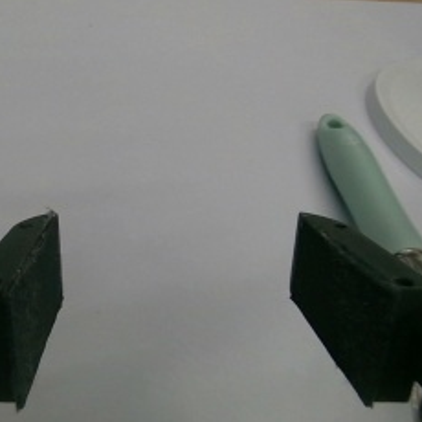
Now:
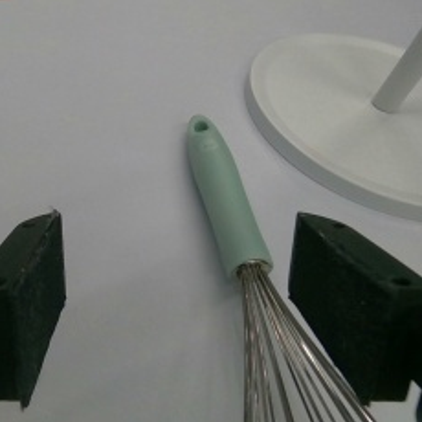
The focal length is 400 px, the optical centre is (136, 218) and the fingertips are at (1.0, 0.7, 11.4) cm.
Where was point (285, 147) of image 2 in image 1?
[415, 158]
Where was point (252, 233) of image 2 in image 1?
[404, 225]
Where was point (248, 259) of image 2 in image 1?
[403, 248]
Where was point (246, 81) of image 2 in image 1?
[369, 95]
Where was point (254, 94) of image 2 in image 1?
[381, 106]
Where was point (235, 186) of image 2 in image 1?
[379, 180]
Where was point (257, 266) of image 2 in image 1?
[412, 256]
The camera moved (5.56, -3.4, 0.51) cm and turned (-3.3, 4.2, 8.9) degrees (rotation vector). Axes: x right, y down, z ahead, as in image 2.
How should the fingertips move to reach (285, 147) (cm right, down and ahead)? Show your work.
Match in image 1: (415, 158)
Lens distortion: small
Without the rotation = (415, 158) rotated by (3.3, -4.2, -8.9) degrees = (363, 99)
Parallax in x = 363 − 285 = 78 px
Pixels from centre = 363 − 136 = 227 px
Depth = (focal length × move right − pixels from centre × move ahead) ÷ parallax = (400 × 5.56 − 227 × 0.51) ÷ 78 = (2224 − 115.77) ÷ 78 = 2108.23 ÷ 78 = 27.0 cm
Right of the camera = (x − centre x) × depth ÷ focal length = (285 − 136) × 27.0 ÷ 400 = 10.1 cm
Down from the camera = (y − centre y) × depth ÷ focal length = (147 − 218) × 27.0 ÷ 400 = -4.8 cm
From the fingertips = (right, down, depth) − fingertips = (10.1, -4.8, 27.0) − (1.0, 0.7, 11.4) = (9.1, -5.5, 15.6) cm
Is that point where the fingertips would close? no
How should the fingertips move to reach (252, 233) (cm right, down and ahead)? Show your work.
Match in image 1: (404, 225)
Lens distortion: small
Without the rotation = (404, 225) rotated by (3.3, -4.2, -8.9) degrees = (361, 165)
Parallax in x = 361 − 252 = 109 px
Pixels from centre = 361 − 136 = 225 px
Depth = (focal length × move right − pixels from centre × move ahead) ÷ parallax = (400 × 5.56 − 225 × 0.51) ÷ 109 = (2224 − 114.75) ÷ 109 = 2109.25 ÷ 109 = 19.4 cm
Right of the camera = (x − centre x) × depth ÷ focal length = (252 − 136) × 19.4 ÷ 400 = 5.6 cm
Down from the camera = (y − centre y) × depth ÷ focal length = (233 − 218) × 19.4 ÷ 400 = 0.7 cm
From the fingertips = (right, down, depth) − fingertips = (5.6, 0.7, 19.4) − (1.0, 0.7, 11.4) = (4.6, 0.0, 8.0) cm
Is that point where the fingertips would close? no
